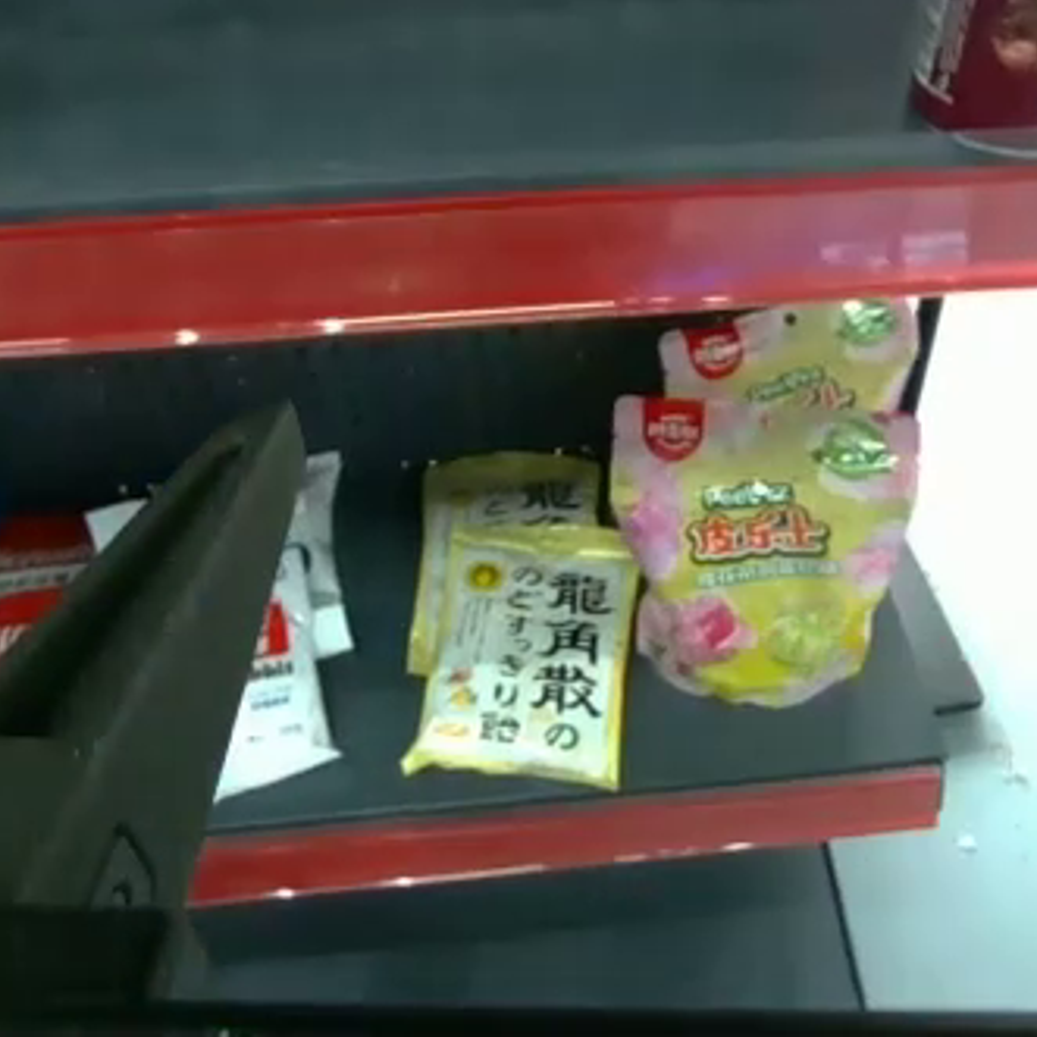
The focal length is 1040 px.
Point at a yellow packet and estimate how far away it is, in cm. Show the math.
Location: (518, 662)
Edges: (439, 643), (626, 662)
Apparent span = √((626 - 439)² + (662 - 643)²) = 188 px
Physical span ≈ 12.5 cm
Distance = focal length × physical span / apparent span = 1040 × 12.5 / 188 = 69.1 cm
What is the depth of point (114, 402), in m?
0.77
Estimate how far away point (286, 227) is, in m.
0.31
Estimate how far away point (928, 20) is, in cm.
33.1
